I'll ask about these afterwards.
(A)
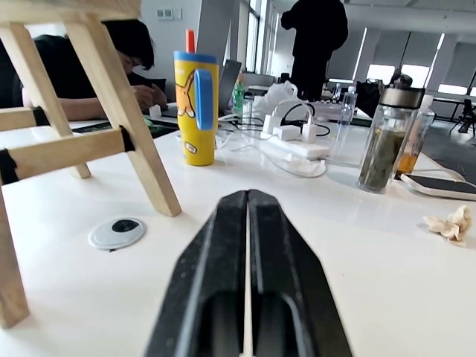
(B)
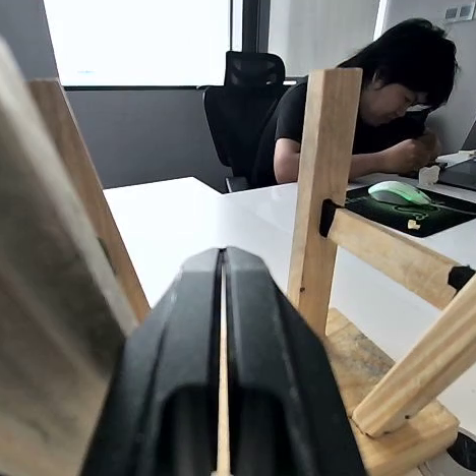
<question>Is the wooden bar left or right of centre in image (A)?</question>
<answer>left</answer>
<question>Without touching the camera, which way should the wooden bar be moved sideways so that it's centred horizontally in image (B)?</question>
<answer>left</answer>
